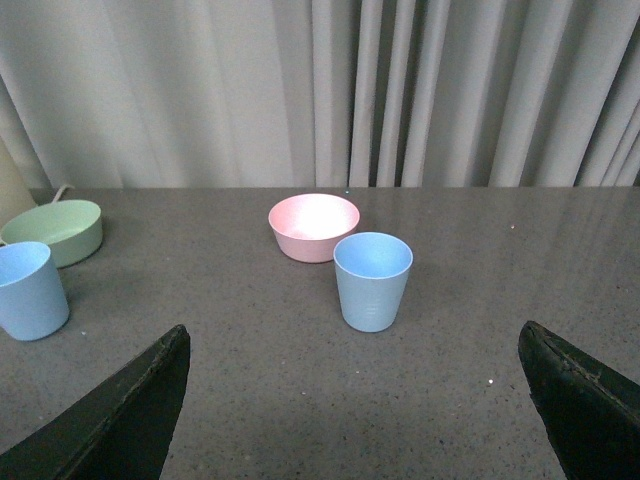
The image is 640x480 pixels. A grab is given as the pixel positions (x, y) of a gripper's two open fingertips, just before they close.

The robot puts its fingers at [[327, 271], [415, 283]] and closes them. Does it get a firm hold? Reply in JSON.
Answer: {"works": true}

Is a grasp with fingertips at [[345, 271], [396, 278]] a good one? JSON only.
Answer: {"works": false, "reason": "too_narrow"}

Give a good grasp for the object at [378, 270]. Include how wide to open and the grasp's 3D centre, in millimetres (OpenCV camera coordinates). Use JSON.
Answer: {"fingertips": [[326, 271], [415, 278]], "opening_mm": 90, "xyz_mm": [51, 31, 405]}

